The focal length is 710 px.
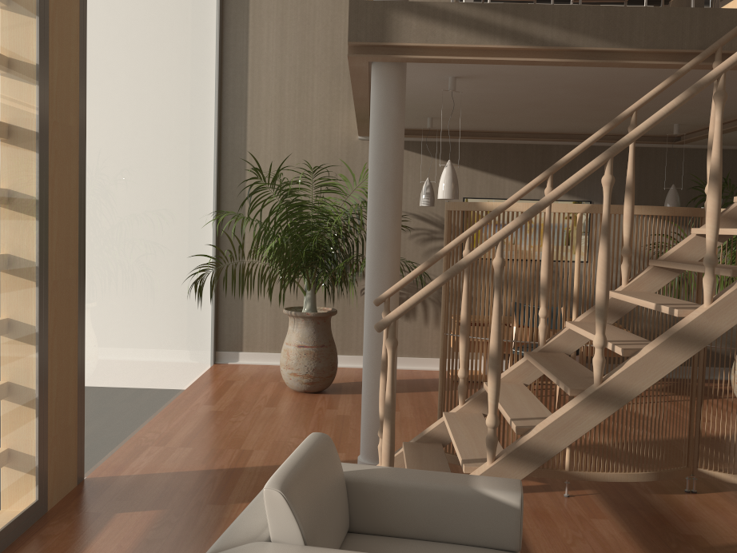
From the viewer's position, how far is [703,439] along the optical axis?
5.25m

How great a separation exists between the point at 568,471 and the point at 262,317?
4138 millimetres

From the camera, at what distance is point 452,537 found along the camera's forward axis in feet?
8.21

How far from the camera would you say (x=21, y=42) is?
315 centimetres

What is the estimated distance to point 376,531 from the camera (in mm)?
2550

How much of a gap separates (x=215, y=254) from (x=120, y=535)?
4.23 m

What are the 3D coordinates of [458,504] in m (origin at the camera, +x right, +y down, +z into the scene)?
(0.32, 0.80, 2.50)

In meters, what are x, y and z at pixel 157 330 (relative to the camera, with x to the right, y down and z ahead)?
(-1.61, 0.41, 5.38)

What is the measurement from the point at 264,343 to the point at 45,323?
13.2 feet

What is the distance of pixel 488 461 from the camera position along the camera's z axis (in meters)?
2.91

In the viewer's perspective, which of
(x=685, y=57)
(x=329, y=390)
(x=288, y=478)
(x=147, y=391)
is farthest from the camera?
(x=329, y=390)

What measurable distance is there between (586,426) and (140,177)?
3.42 metres

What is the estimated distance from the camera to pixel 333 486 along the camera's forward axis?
2.41 metres

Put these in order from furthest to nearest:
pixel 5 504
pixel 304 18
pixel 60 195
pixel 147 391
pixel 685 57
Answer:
1. pixel 304 18
2. pixel 147 391
3. pixel 685 57
4. pixel 60 195
5. pixel 5 504

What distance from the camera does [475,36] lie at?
12.5 feet

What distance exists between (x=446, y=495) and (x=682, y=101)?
176 centimetres

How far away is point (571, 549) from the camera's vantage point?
336 cm

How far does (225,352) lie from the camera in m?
7.44

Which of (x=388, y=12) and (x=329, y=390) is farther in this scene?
(x=329, y=390)

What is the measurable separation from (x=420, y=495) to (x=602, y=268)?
114 centimetres

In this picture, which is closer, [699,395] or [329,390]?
[699,395]

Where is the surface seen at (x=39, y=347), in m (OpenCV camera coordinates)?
(-1.60, 0.34, 3.41)

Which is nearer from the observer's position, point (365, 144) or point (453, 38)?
point (453, 38)
